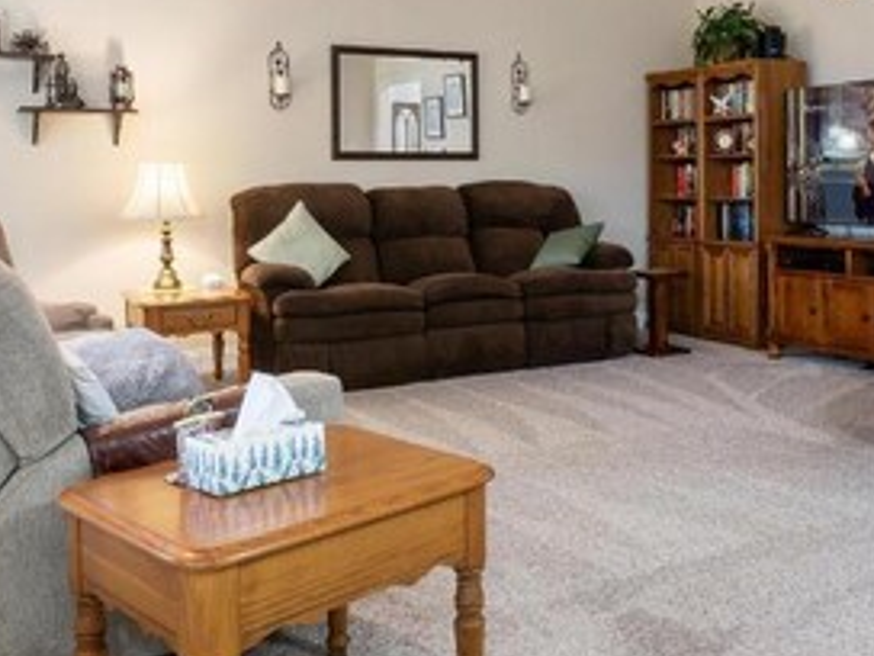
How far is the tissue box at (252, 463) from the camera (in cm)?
199.8
